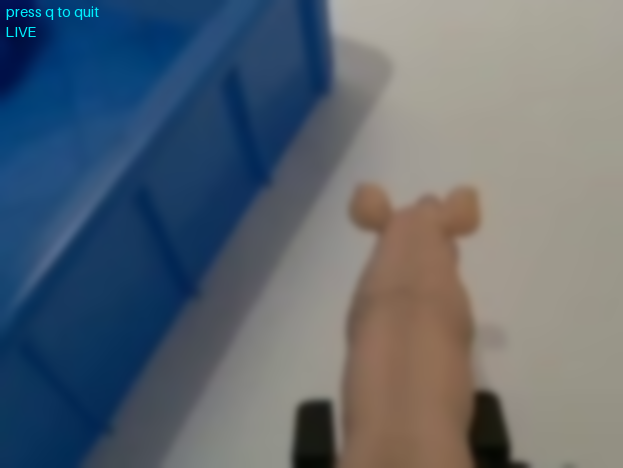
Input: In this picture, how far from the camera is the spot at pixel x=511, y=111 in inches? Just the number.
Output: 10.6
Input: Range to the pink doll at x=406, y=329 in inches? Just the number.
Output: 6.3
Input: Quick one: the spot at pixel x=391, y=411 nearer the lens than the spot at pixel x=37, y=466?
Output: Yes
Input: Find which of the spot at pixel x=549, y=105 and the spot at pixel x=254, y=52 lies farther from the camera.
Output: spot at pixel x=549, y=105
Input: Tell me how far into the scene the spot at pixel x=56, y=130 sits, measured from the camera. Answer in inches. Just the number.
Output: 11.1
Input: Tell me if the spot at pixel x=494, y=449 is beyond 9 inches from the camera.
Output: No
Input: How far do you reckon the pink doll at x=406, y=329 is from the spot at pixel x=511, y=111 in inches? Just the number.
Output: 5.4
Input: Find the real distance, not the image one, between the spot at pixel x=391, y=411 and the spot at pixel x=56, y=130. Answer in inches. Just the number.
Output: 7.3
